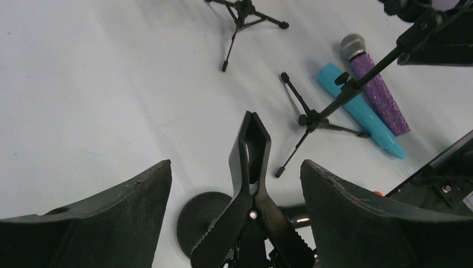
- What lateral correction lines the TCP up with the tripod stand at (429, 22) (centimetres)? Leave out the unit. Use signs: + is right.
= +17.8
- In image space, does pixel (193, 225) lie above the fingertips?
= no
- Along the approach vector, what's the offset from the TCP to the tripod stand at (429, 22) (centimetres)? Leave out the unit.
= 13.8
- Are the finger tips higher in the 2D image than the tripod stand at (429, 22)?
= no
